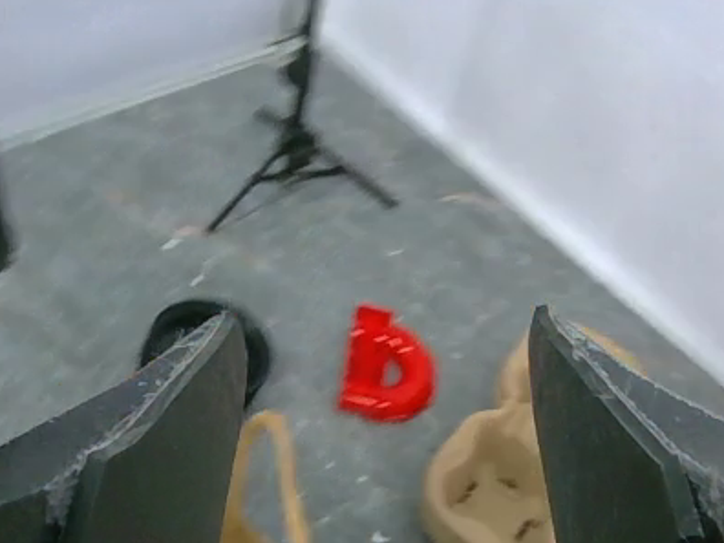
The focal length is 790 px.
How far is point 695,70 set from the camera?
64.5 cm

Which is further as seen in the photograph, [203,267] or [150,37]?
[150,37]

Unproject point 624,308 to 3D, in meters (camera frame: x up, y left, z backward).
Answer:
(-0.035, -0.255, -0.759)

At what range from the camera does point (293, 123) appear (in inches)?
28.60

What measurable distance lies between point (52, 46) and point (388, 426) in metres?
0.522

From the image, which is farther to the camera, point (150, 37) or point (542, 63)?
point (150, 37)

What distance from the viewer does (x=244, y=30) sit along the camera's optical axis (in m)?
0.976

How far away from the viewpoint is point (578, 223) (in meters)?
0.802

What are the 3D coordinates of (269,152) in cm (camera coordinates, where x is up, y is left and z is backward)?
(12.3, 9.4, -81.3)

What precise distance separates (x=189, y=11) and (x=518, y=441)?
0.617 metres

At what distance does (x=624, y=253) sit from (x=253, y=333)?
385mm

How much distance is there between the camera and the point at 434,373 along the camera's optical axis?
67.1cm

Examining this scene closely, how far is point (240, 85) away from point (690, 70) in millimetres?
473

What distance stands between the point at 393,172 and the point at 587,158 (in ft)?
0.650

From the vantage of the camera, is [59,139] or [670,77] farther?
[59,139]

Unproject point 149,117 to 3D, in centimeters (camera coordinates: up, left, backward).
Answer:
(15.8, 21.8, -81.6)

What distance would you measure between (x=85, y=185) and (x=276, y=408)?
0.291 metres

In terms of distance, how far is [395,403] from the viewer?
629 millimetres

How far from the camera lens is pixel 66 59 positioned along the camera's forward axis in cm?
83.5

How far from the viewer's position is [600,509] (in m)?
0.099

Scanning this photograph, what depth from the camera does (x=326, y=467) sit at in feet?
1.963

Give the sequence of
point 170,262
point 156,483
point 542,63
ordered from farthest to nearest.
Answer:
point 542,63
point 170,262
point 156,483

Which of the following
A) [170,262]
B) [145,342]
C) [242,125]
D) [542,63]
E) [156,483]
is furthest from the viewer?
[242,125]
